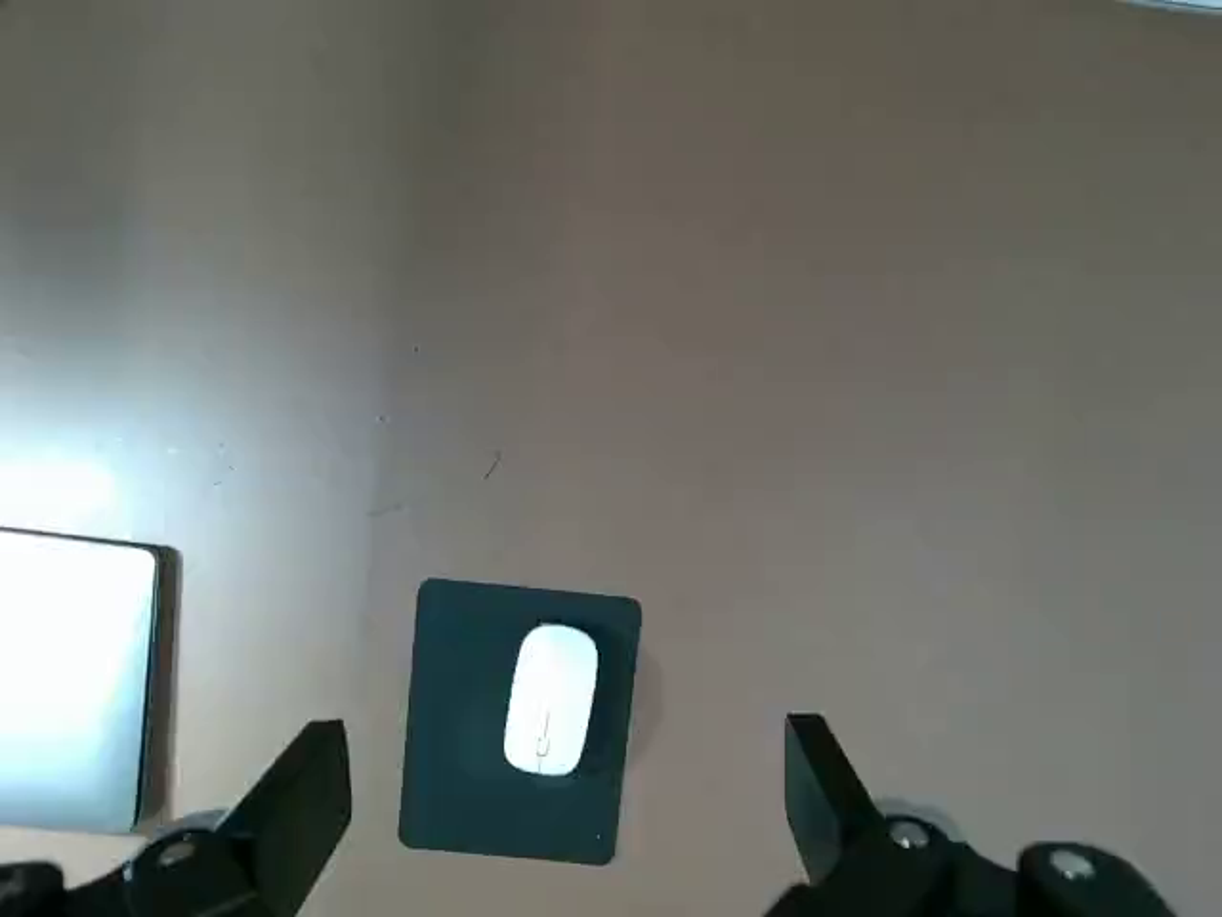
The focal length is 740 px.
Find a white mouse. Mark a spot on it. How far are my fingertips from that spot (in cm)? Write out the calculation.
Where the fingertips would meet: at (573, 721), depth ≈ 15.6 cm
White mouse: at (558, 658), depth ≈ 51.7 cm
Ahead = object depth − fingertip depth = 51.7 − 15.6 = 36.1 cm
Right of the fingertips ≈ -3.0 cm
Down from the fingertips ≈ 8.3 cm
Distance = √(ahead² + right² + down²) = √(36.1² + (-3.0)² + 8.3²) = 37.2 cm
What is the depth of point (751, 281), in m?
0.525
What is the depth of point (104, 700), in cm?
53.3
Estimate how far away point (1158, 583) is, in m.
0.547
